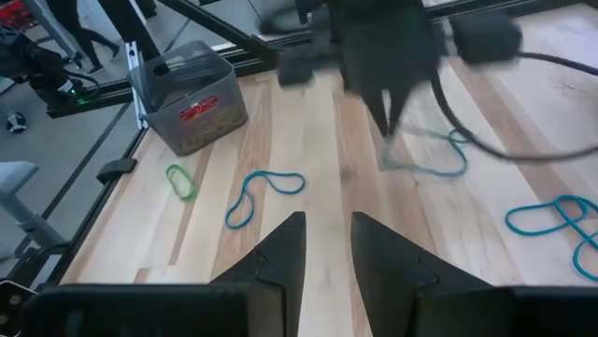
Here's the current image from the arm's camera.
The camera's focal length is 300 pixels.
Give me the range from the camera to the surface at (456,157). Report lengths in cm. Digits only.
32.2
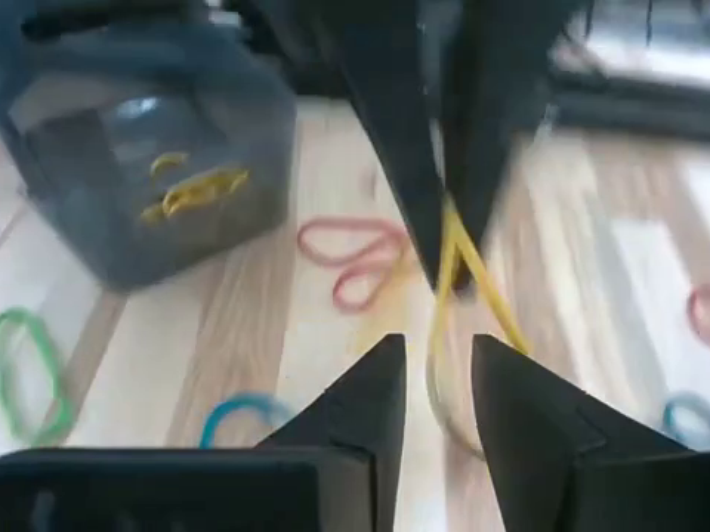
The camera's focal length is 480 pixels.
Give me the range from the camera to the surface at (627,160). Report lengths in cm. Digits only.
38.5
